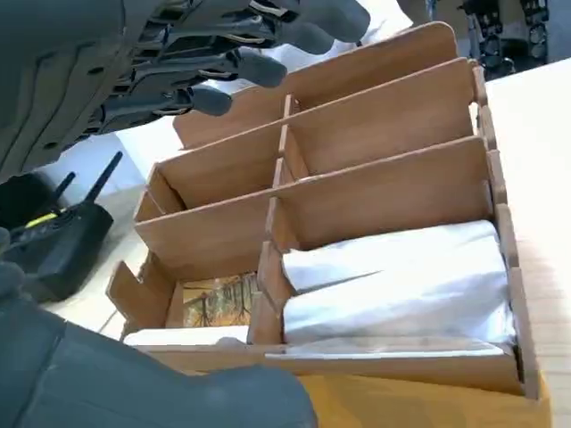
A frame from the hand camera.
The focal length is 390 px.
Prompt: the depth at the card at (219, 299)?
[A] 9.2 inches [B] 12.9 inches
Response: A

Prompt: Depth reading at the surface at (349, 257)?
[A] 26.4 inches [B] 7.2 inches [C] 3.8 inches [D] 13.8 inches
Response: B

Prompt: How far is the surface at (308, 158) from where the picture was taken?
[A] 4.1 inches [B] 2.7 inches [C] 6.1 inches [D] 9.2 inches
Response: D

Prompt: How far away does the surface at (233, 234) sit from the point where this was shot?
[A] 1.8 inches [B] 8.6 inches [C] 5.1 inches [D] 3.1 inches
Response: B

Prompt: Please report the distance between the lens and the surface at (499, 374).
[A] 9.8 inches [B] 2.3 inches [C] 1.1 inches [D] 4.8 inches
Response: D

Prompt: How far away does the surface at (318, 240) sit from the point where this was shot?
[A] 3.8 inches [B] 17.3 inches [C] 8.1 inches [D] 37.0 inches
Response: C

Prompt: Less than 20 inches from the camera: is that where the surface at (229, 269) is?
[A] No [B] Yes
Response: B

